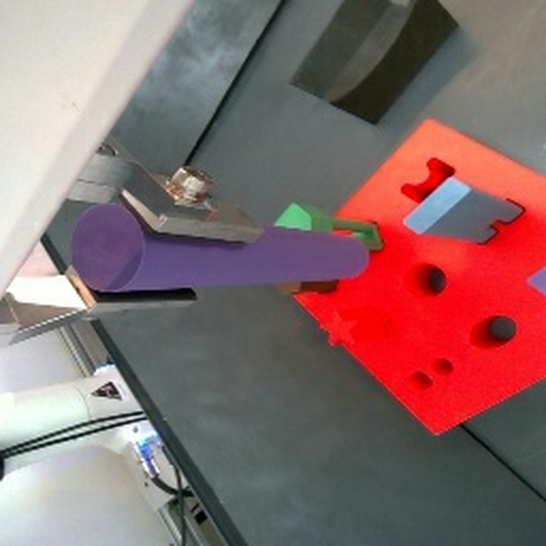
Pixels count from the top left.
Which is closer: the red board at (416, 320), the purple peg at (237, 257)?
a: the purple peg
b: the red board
a
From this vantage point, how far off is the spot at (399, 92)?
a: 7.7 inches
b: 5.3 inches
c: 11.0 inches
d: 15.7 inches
d
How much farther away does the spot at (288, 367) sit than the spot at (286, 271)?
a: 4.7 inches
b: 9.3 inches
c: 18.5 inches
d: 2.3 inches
b
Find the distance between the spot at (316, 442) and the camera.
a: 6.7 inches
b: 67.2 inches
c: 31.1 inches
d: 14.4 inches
d
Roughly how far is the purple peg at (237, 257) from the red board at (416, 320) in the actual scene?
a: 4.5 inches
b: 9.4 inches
b
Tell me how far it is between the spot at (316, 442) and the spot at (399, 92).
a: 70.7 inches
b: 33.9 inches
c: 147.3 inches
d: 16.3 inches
d
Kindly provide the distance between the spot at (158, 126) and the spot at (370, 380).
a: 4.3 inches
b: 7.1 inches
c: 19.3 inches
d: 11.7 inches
c
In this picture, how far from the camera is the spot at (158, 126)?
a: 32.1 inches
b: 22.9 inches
b
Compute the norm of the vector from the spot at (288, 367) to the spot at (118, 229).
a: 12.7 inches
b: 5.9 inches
a
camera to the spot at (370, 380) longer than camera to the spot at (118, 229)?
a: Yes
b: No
a
